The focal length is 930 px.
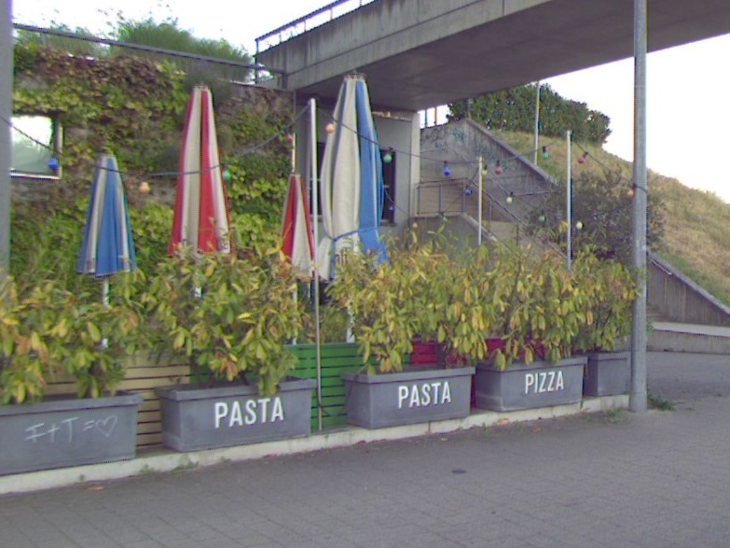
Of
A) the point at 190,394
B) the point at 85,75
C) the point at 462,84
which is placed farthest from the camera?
the point at 462,84

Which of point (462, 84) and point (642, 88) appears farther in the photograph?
point (462, 84)

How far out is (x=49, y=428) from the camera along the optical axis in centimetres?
626

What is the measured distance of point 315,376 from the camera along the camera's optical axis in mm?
7135

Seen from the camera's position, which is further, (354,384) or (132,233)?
(132,233)

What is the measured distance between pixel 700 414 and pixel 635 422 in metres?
0.85

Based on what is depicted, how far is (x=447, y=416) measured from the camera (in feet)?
25.6

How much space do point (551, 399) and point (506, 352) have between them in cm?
68

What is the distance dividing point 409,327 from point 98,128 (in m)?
14.4

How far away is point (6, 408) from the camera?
20.1 feet

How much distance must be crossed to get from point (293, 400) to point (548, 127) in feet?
78.0

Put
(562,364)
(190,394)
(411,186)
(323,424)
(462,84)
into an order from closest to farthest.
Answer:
(190,394), (323,424), (562,364), (462,84), (411,186)

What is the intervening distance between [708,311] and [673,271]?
1.35 meters

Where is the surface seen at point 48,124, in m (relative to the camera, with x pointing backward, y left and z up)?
(-20.08, 6.14, 2.87)

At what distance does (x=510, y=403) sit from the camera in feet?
26.5

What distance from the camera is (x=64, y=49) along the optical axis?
2347 cm

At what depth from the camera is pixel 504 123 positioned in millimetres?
28226

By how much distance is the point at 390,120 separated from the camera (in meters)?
23.9

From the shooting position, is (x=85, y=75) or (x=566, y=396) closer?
(x=566, y=396)

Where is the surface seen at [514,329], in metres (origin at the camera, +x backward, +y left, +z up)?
(-7.86, -1.28, -0.45)

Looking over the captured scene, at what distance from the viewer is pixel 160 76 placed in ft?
68.1

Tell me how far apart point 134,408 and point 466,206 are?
2001 centimetres

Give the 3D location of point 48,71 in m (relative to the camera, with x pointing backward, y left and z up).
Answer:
(-19.78, 6.03, 3.84)
